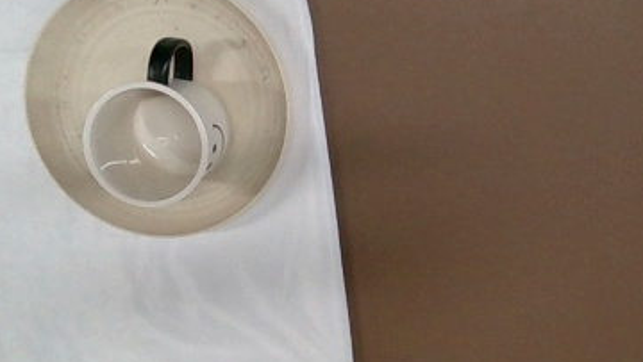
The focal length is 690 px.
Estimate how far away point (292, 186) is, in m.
0.606
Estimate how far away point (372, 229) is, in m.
0.617
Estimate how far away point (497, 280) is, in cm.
62.3
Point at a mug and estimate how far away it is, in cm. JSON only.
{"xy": [156, 132], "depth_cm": 59.8}
